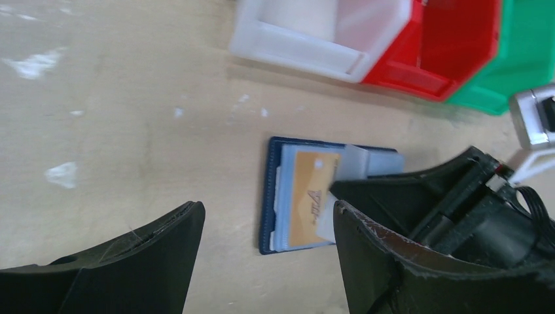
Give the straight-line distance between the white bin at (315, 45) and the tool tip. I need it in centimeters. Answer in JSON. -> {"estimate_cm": 13.1}
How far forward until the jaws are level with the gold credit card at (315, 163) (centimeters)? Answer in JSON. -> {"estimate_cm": 9.2}
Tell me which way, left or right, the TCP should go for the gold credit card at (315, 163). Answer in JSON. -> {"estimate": "right"}
